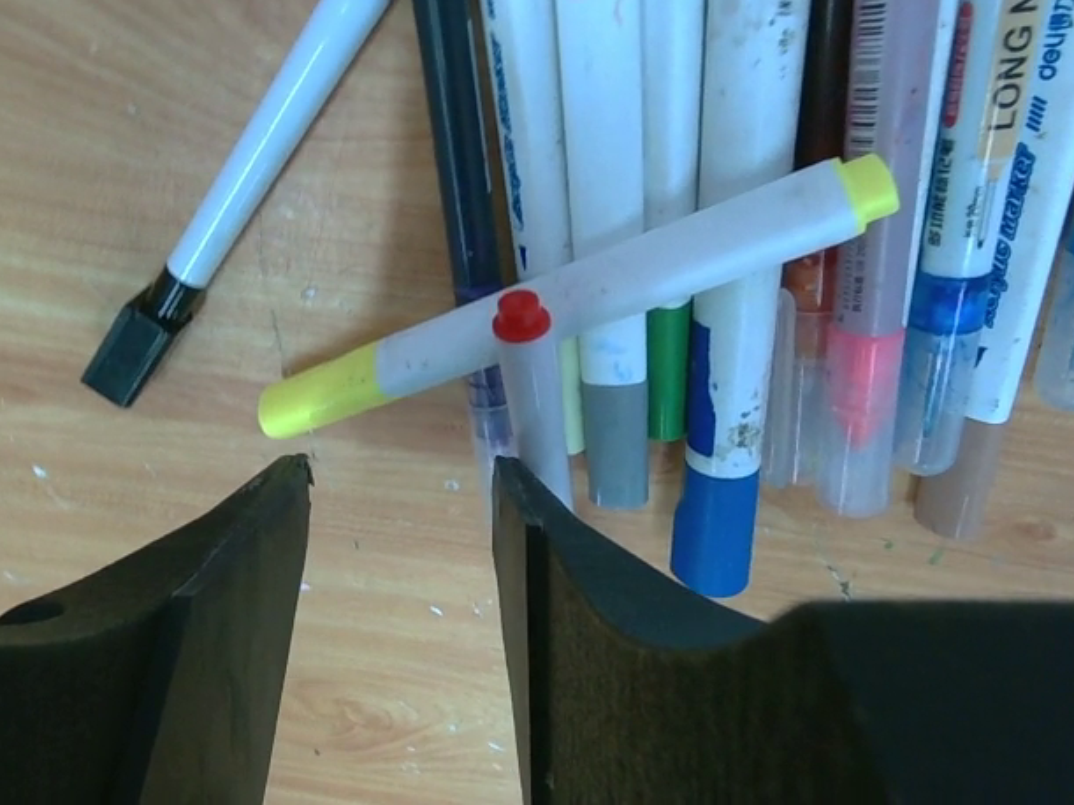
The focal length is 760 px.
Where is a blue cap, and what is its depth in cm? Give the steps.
Pixel: (712, 514)
Endpoints: (674, 528), (753, 537)
Apparent size = sqrt((753 - 674)**2 + (537 - 528)**2) = 80 px
Physical size ~ 1.6 cm
Distance = focal length * physical size / apparent size = 760 * 1.6 / 80 = 15.2 cm
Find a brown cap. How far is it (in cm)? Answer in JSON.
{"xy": [950, 493], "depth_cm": 15.6}
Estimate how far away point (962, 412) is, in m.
0.145
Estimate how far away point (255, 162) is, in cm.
14.1
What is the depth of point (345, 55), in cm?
13.2
